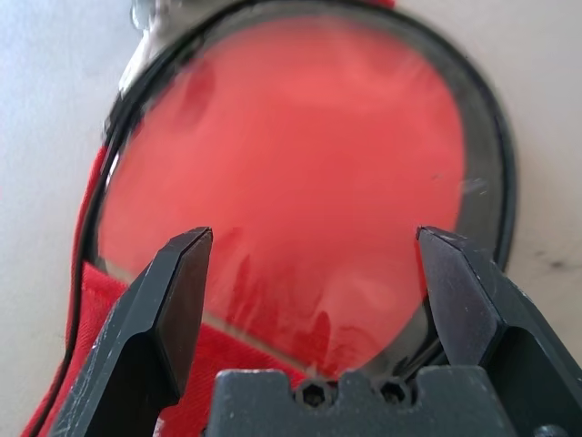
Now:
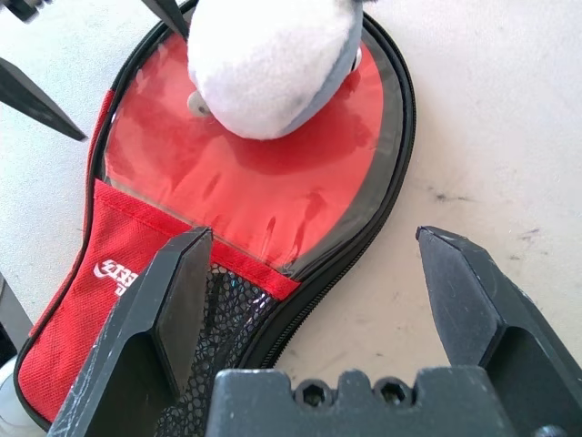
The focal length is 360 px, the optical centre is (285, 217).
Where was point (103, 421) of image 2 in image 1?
on the gripper
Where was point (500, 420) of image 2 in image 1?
on the gripper
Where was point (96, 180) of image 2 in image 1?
[86, 265]
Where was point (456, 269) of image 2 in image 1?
on the gripper
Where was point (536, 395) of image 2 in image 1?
on the gripper
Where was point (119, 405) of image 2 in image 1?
on the gripper
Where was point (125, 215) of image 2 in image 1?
hidden
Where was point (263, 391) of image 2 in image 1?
on the gripper
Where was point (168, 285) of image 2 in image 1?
on the gripper
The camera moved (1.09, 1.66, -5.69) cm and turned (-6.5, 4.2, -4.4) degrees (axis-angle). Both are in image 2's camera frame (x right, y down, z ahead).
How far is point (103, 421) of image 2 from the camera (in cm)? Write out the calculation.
Same point in image 1: it moves with the camera, so can't triangulate
Depth by eye ≈ 6.2 cm
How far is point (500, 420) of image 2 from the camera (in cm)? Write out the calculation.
Same point in image 1: it moves with the camera, so can't triangulate
Depth by eye ≈ 5.3 cm
